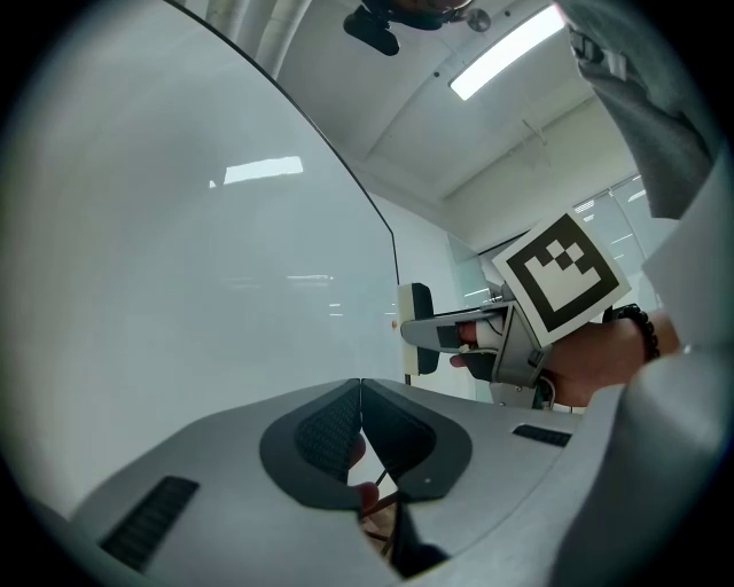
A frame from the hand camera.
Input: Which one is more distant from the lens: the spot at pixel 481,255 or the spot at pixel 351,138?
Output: the spot at pixel 481,255
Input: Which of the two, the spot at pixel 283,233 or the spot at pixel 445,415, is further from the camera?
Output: the spot at pixel 283,233
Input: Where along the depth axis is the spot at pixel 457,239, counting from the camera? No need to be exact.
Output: 2.35 m
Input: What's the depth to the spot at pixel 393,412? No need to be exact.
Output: 0.07 m
